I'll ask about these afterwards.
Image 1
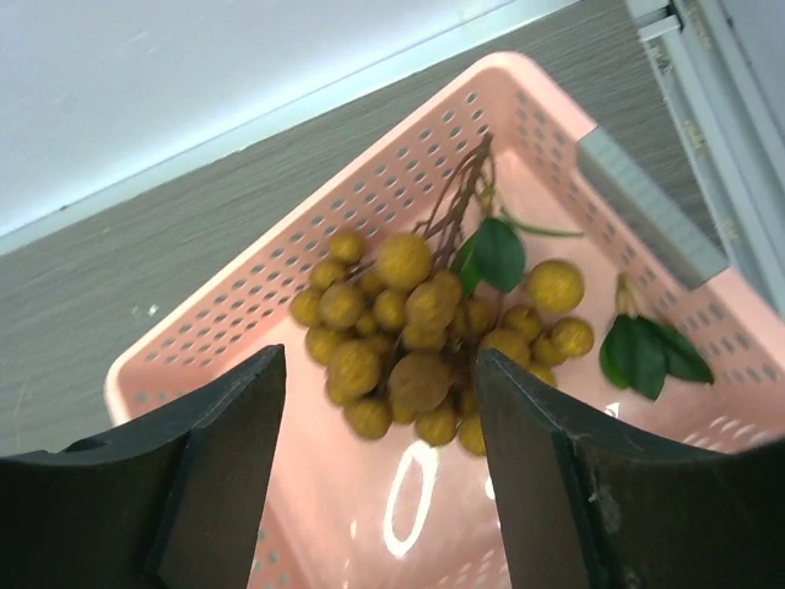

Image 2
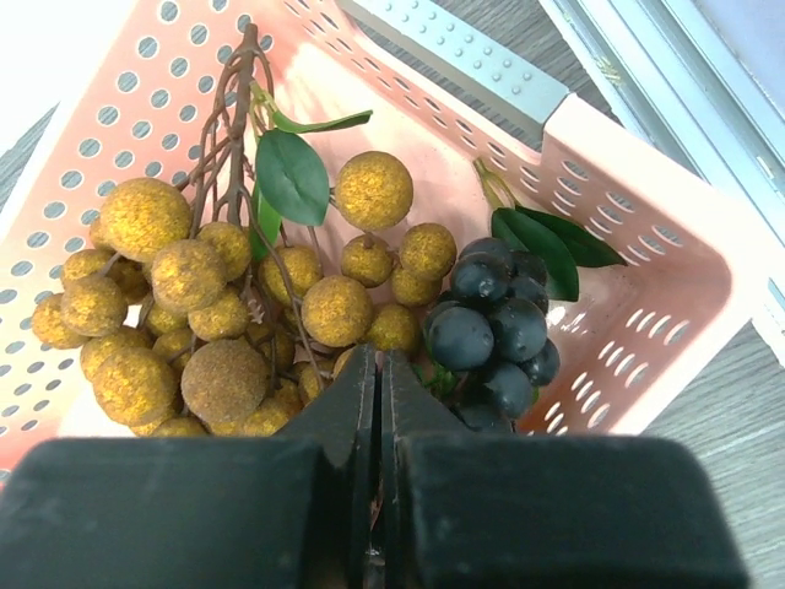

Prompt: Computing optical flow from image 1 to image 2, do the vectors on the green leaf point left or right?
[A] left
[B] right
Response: A

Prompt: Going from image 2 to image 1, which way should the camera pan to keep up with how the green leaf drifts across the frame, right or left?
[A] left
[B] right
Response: B

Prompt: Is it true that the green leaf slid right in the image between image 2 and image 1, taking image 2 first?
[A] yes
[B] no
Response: A

